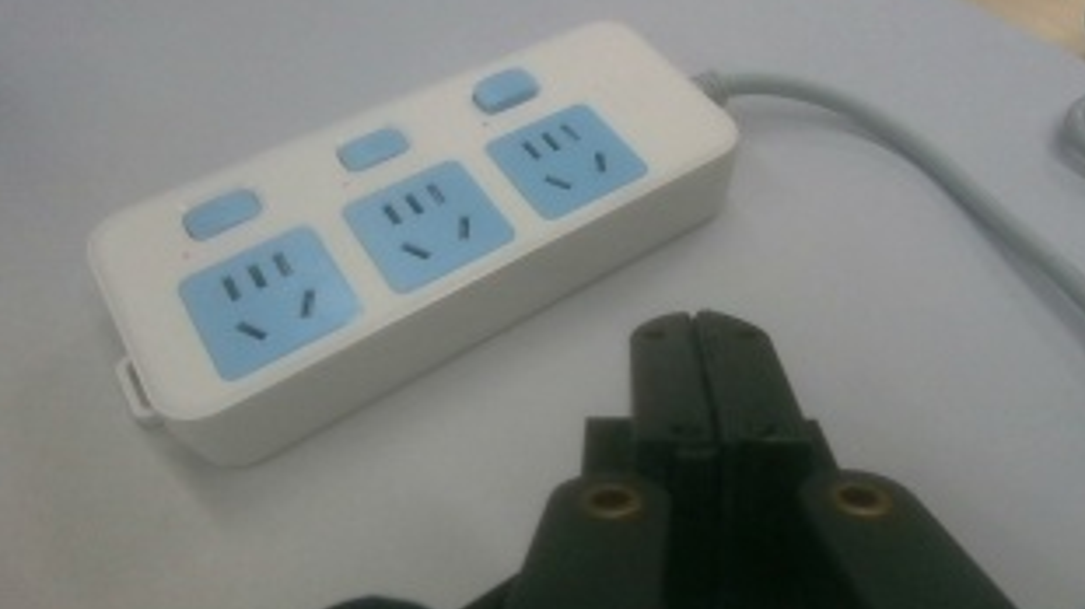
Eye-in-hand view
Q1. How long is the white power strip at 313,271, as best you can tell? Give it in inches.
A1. 6.6 inches or so.

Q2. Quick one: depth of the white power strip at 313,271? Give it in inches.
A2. Roughly 7.3 inches.

